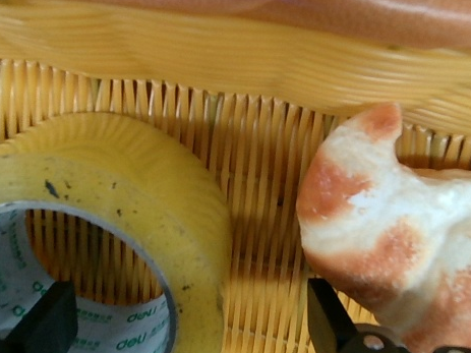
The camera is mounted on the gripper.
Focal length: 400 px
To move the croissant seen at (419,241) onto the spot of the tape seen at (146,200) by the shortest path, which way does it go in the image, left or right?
left
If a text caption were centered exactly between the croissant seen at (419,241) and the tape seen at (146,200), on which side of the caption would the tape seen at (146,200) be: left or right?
left
